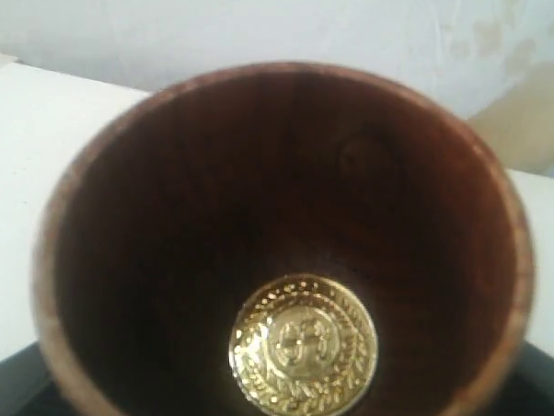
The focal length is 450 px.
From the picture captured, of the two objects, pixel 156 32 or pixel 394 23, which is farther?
pixel 156 32

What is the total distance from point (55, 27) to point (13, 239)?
29.8cm

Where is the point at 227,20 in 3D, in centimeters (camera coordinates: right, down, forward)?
(-5.2, -19.9, 47.5)

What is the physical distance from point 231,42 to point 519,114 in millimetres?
306

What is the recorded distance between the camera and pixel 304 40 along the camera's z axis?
46.4 centimetres

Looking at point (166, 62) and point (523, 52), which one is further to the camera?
point (166, 62)

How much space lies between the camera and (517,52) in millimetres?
408

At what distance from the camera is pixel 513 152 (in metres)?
0.48

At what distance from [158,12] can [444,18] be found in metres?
0.30

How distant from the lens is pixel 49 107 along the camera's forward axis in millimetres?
550

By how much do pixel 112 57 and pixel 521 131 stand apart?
0.47 meters

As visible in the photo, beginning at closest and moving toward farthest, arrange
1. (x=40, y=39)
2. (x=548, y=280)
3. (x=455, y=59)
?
(x=548, y=280) → (x=455, y=59) → (x=40, y=39)

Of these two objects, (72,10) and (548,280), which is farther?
(72,10)

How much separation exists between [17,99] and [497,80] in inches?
21.49

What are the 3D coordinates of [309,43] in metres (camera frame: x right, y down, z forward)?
(0.034, -0.171, 0.465)

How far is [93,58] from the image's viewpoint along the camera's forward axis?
56.9 cm

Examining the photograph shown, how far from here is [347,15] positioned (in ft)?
1.42

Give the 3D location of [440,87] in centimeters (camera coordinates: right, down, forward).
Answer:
(16.5, -12.2, 45.7)

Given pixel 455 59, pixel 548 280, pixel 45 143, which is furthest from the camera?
pixel 45 143

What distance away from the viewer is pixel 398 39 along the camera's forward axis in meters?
0.43

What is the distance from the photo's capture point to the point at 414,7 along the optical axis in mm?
409

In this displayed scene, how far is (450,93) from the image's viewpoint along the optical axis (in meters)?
0.46

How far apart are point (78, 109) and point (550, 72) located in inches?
19.96
